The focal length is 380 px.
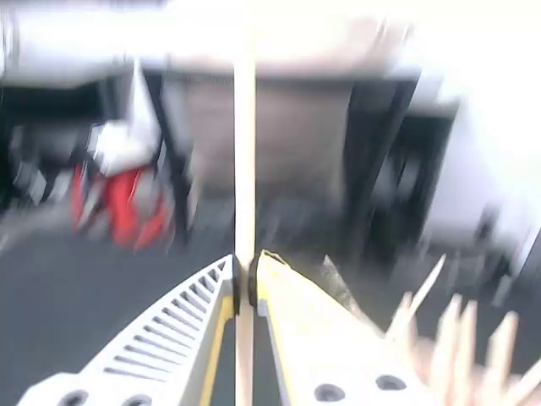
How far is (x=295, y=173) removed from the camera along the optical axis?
0.777 m

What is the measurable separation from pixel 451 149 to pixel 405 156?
18.6cm

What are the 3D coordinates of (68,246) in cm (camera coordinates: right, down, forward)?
(-27.9, 7.0, 56.0)

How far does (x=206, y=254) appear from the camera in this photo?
558 millimetres

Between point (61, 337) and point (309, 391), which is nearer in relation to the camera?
point (309, 391)

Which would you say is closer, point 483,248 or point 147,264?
point 147,264

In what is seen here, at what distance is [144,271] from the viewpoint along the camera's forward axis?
1.700 feet

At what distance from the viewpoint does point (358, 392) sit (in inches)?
2.85

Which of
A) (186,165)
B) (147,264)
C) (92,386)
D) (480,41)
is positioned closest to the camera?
(92,386)

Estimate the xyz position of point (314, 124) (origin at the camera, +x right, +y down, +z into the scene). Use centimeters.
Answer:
(9.8, -13.3, 69.5)

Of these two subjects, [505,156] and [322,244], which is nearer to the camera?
[322,244]

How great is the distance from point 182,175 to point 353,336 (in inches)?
29.86

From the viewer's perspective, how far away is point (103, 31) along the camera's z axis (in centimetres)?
137.0

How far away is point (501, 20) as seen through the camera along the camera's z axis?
140.6cm

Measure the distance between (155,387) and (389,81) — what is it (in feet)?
2.132

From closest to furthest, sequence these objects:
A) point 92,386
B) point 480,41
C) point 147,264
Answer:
point 92,386
point 147,264
point 480,41

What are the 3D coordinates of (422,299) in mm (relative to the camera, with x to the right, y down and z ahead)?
(208, 130, 498)

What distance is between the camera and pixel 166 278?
50.7cm

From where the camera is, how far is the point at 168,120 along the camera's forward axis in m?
0.730

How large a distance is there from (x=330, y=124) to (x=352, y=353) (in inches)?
25.20

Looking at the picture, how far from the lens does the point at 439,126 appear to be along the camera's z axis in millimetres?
1597

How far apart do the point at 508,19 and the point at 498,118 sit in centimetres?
36.2

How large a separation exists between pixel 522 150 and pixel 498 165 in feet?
0.348
